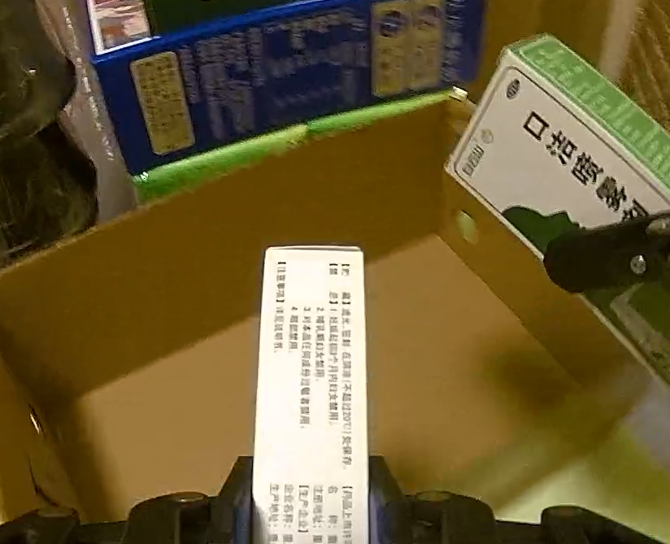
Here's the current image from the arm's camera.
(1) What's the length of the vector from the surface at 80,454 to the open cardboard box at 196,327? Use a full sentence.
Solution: Measured point to point, the surface at 80,454 and the open cardboard box at 196,327 are 11.7cm apart.
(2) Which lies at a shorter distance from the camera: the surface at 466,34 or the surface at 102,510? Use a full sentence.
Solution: Of the surface at 102,510 and the surface at 466,34, the one nearer the lens is the surface at 102,510.
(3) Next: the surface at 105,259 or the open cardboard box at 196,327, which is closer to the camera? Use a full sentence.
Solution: Comparing how far the surface at 105,259 and the open cardboard box at 196,327 are from the camera, the nearer is the surface at 105,259.
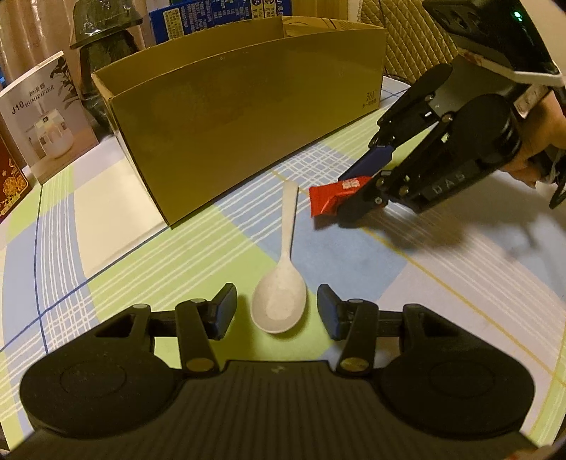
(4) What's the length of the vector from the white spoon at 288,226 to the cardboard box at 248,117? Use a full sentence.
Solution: Measured point to point, the white spoon at 288,226 and the cardboard box at 248,117 are 10.1cm apart.
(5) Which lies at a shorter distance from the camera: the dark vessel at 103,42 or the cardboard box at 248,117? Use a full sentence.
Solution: Of the cardboard box at 248,117 and the dark vessel at 103,42, the one nearer the lens is the cardboard box.
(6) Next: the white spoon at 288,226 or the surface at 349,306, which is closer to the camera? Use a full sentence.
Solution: Comparing how far the white spoon at 288,226 and the surface at 349,306 are from the camera, the nearer is the surface at 349,306.
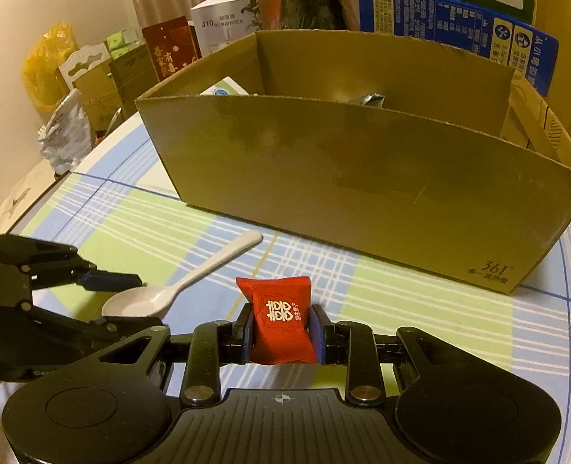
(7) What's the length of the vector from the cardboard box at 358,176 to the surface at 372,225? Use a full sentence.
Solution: Measured point to point, the cardboard box at 358,176 and the surface at 372,225 are 4.4cm apart.
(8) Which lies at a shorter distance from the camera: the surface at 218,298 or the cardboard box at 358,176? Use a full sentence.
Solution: Of the cardboard box at 358,176 and the surface at 218,298, the one nearer the lens is the cardboard box at 358,176.
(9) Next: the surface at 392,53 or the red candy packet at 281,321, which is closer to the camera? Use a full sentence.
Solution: Comparing how far the surface at 392,53 and the red candy packet at 281,321 are from the camera, the nearer is the red candy packet at 281,321.
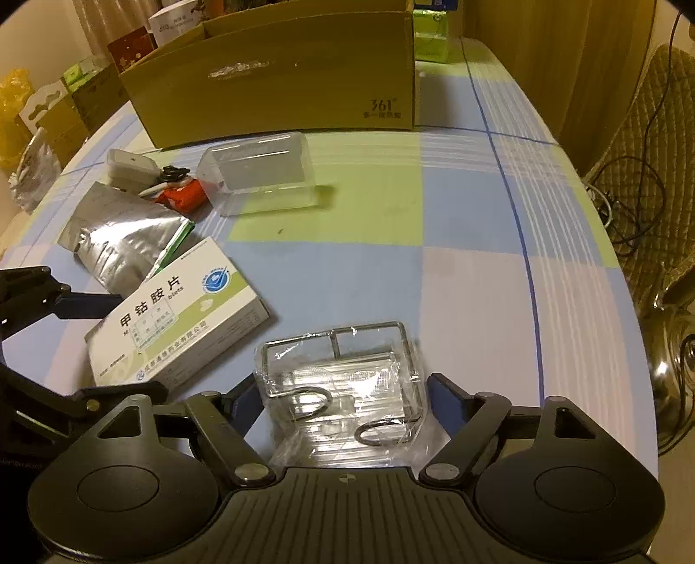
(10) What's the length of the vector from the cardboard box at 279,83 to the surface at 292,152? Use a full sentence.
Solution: Measured point to point, the cardboard box at 279,83 and the surface at 292,152 are 11.7cm apart.
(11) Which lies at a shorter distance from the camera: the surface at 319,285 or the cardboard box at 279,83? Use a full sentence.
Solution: Of the cardboard box at 279,83 and the surface at 319,285, the one nearer the lens is the surface at 319,285.
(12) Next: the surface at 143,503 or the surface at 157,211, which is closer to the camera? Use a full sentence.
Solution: Comparing how far the surface at 143,503 and the surface at 157,211 are from the camera, the nearer is the surface at 143,503.
